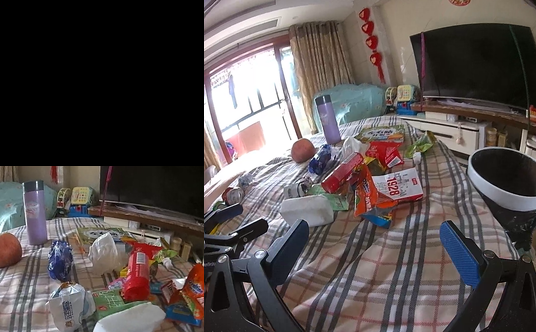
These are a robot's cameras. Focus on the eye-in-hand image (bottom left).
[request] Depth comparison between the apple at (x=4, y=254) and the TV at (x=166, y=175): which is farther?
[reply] The TV
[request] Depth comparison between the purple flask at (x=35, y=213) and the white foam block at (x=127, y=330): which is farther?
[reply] The purple flask
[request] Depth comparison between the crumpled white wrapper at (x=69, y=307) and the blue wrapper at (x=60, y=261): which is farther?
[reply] The blue wrapper
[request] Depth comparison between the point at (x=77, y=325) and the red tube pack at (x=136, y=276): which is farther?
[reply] The red tube pack at (x=136, y=276)
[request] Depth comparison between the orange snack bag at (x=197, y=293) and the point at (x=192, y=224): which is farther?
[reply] The point at (x=192, y=224)
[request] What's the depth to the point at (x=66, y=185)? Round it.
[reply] 1.86 m
